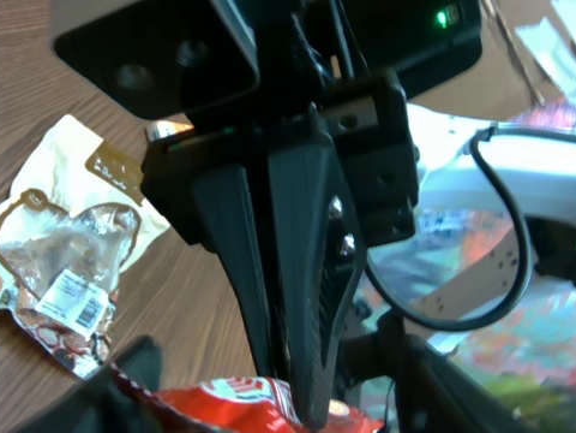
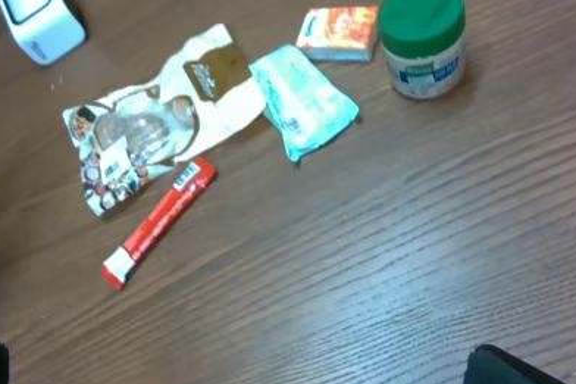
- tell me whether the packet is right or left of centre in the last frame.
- left
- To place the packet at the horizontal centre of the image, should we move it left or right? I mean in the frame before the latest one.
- right
